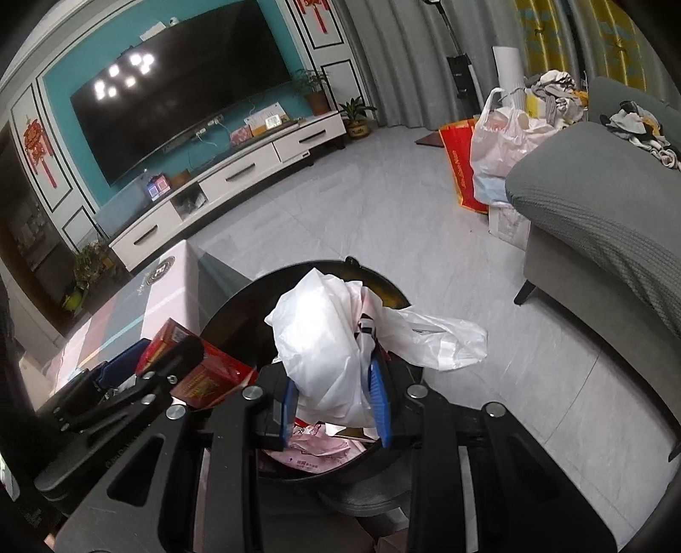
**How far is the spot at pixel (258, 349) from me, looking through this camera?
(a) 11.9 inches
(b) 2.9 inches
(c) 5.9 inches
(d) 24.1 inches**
(a) 11.9 inches

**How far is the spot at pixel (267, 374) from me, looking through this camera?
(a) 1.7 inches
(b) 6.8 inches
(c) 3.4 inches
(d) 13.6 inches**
(c) 3.4 inches

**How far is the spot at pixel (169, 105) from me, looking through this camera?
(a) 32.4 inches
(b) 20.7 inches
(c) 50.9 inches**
(c) 50.9 inches

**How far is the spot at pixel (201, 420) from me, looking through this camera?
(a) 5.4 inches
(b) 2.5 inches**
(b) 2.5 inches

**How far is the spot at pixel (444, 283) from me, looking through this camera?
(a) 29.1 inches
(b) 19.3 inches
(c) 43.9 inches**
(a) 29.1 inches

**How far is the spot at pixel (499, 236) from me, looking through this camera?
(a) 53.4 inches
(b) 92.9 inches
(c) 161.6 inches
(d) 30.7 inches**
(d) 30.7 inches

